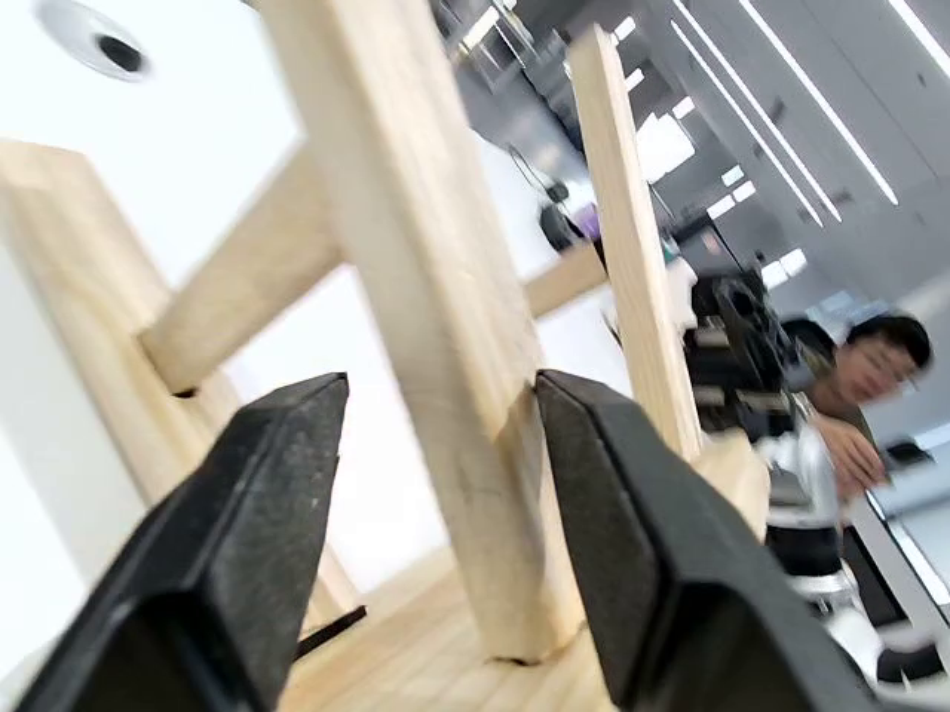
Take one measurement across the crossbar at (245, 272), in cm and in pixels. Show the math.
Actual size ≈ 2.7 cm
Opposite edges: (216, 248), (286, 308)
Size in pixels = √((286 - 216)² + (308 - 248)²) = 92 px
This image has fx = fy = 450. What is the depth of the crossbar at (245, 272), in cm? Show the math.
Depth = focal length · actual size / size in pixels = 450 · 2.7 / 92 = 13.2 cm
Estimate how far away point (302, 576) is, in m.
0.073
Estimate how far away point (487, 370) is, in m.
0.090
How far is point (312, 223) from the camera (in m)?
0.114
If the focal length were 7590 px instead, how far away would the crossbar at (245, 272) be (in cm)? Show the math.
Depth = focal length · actual size / size in pixels = 7590 · 2.7 / 92 = 222.8 cm
